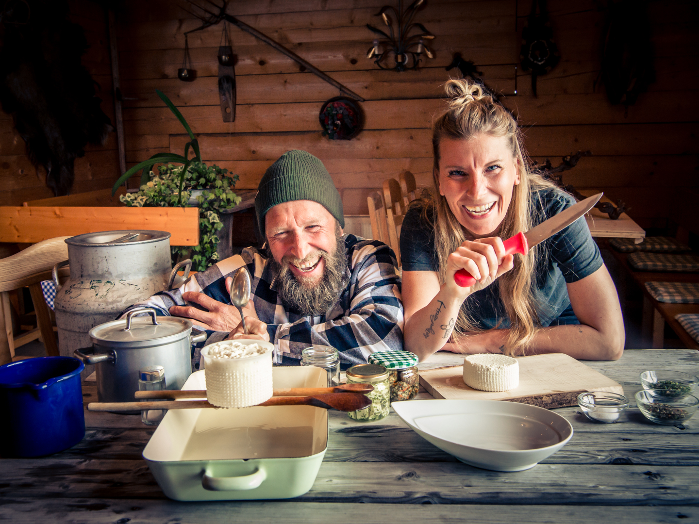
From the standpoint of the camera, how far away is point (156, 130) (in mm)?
4685

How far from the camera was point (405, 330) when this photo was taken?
1423 mm

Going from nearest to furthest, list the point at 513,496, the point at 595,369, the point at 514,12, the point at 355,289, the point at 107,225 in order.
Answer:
the point at 513,496, the point at 595,369, the point at 355,289, the point at 107,225, the point at 514,12

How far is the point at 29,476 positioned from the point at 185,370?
32 centimetres

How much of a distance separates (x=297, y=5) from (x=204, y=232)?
2.29 meters

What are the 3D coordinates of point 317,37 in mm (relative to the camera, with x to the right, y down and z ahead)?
(-258, -1814, 4308)

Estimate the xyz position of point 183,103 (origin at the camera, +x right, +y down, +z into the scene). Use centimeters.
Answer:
(-143, -137, 458)

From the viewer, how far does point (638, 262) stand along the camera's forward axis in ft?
10.8

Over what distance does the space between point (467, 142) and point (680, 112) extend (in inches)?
134

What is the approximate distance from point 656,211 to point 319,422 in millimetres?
4047

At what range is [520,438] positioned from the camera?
93 centimetres

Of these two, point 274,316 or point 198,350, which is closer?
point 198,350

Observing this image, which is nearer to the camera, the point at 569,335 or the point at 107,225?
the point at 569,335

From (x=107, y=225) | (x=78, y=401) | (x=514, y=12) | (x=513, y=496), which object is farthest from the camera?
(x=514, y=12)

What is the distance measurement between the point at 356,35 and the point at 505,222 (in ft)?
10.6

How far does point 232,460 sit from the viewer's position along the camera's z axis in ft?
2.49

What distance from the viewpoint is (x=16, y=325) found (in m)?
3.59

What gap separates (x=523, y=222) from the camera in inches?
59.7

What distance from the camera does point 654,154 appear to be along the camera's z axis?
4.07 metres

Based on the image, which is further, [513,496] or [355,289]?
[355,289]

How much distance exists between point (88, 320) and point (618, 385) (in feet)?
4.54

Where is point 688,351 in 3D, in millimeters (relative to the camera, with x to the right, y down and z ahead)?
(876, 231, 1400)

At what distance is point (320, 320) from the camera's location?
1.60 meters
